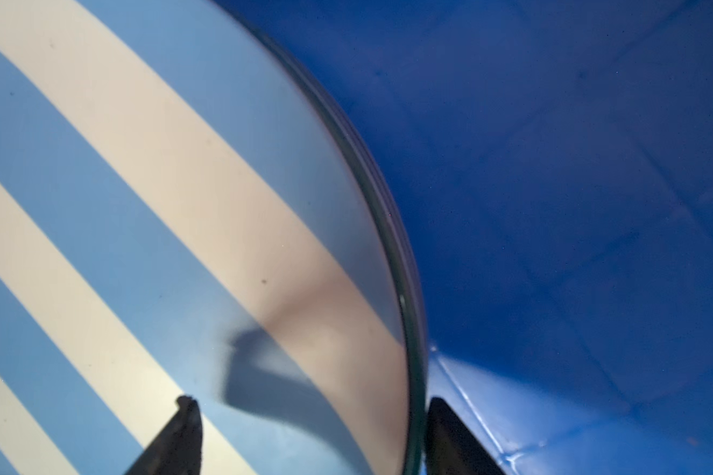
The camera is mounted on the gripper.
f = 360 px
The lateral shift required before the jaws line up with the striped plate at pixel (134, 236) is 0.048 m left.
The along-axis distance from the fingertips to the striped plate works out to 0.026 m.
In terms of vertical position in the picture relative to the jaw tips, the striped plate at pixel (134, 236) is further up.
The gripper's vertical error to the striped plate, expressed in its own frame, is 0.037 m up.
